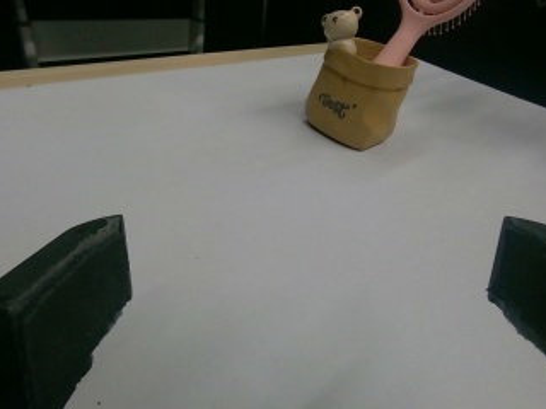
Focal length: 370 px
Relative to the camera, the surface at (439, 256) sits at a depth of nine inches.
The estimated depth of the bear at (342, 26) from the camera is twelve inches.
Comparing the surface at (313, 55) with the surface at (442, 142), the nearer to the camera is the surface at (442, 142).
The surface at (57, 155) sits ten inches from the camera.
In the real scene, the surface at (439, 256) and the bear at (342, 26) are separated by eight inches, point to point.
